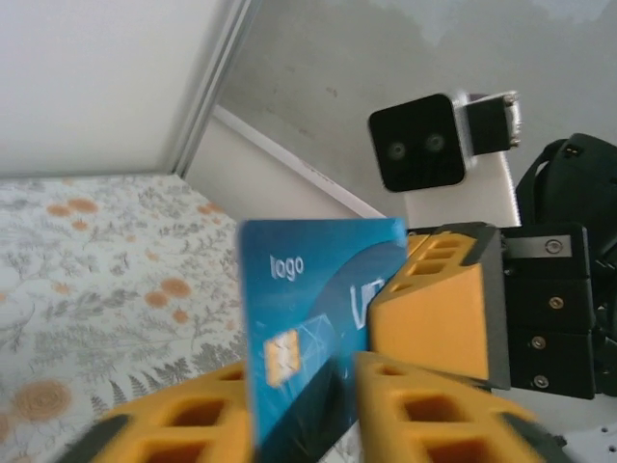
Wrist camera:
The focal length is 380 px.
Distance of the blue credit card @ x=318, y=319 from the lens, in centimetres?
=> The depth is 8.7 cm.
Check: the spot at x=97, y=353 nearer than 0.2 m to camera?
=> nope
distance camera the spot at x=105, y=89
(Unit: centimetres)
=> Depth: 65.2 cm.
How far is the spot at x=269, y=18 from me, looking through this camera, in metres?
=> Its depth is about 0.787 m.
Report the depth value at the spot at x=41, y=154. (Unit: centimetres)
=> 62.8 cm from the camera.
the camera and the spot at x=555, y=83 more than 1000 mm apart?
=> nope
